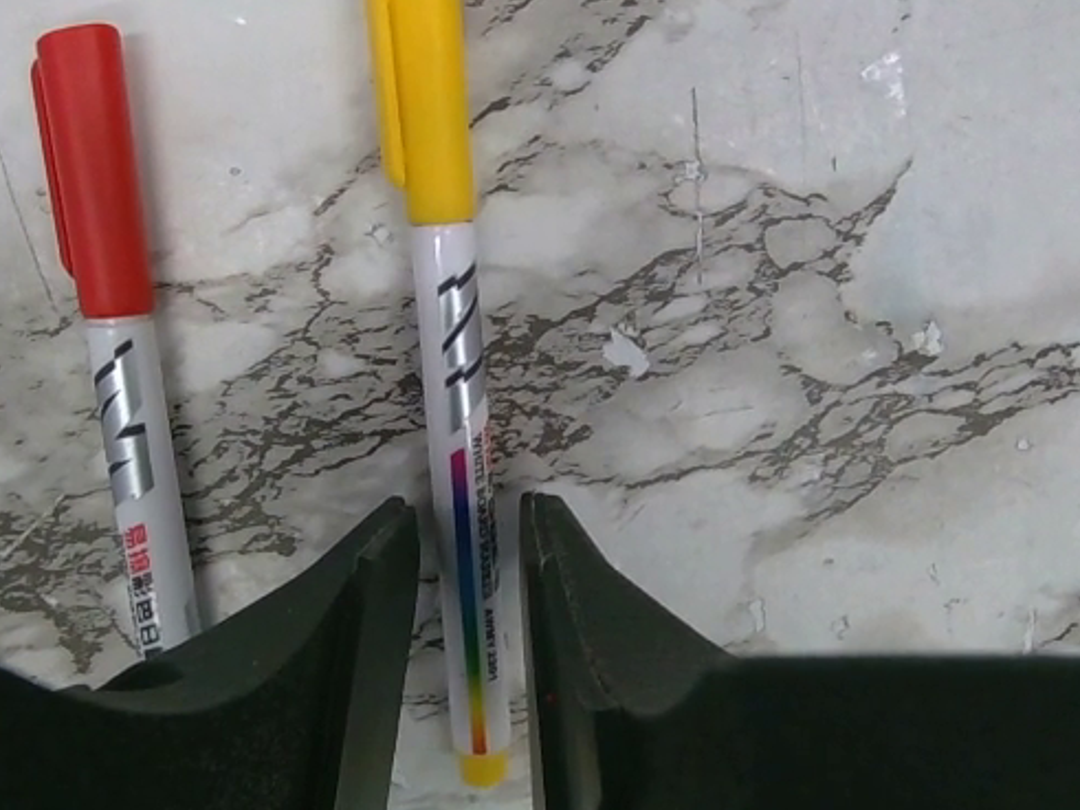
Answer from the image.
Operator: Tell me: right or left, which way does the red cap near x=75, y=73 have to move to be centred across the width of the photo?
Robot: right
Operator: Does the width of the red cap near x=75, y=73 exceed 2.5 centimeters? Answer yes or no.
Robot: No
